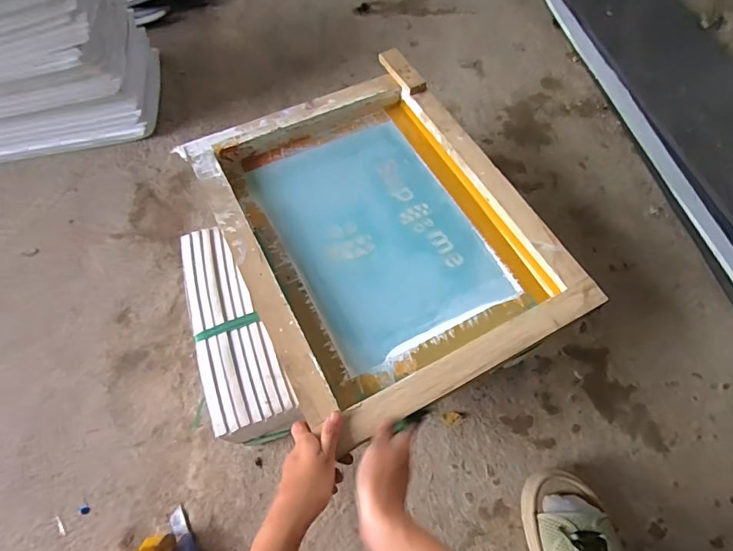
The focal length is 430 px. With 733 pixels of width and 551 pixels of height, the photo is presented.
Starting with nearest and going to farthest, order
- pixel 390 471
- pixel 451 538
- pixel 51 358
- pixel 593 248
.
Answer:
pixel 390 471
pixel 451 538
pixel 51 358
pixel 593 248

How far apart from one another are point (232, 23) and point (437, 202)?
0.784 meters

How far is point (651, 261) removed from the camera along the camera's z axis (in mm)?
715

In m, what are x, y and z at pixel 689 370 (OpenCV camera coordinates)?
(0.485, 0.142, 0.636)

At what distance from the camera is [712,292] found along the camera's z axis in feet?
2.254

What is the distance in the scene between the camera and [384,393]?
45.9 centimetres

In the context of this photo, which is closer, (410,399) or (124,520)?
(410,399)

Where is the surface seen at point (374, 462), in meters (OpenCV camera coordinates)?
(0.008, 0.159, 0.368)

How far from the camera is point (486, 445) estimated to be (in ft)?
1.948

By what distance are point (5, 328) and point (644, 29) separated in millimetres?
1306

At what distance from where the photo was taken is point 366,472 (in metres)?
0.364

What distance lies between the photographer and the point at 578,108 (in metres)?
0.891

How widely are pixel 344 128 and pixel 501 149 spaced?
0.322 meters

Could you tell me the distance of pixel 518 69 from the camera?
961mm

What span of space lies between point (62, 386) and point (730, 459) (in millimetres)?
929

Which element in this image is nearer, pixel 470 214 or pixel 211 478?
pixel 211 478

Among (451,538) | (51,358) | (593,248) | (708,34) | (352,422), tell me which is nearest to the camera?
(352,422)

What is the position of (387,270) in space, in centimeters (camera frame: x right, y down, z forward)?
(2.8, -0.6, 56.6)

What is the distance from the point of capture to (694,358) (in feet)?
2.111

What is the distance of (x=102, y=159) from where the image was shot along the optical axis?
834 millimetres

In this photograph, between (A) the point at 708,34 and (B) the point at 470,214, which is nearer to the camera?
(B) the point at 470,214

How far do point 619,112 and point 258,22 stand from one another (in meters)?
0.838

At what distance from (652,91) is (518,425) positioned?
2.338 feet
